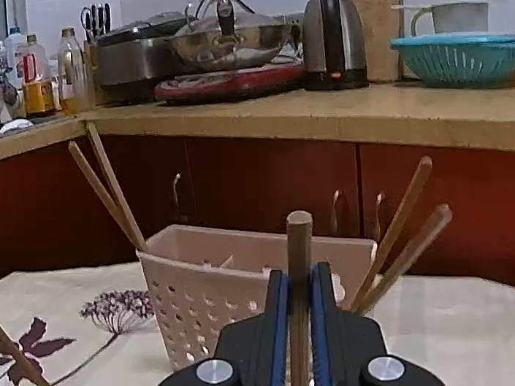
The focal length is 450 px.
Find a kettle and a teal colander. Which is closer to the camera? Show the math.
Kettle: at (331, 36), depth ≈ 93.7 cm
Teal colander: at (457, 60), depth ≈ 82.3 cm
Comparison: 82.3 < 93.7
Closer: teal colander
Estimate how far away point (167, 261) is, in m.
0.33
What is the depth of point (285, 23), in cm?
101.9
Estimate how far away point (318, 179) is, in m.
0.71
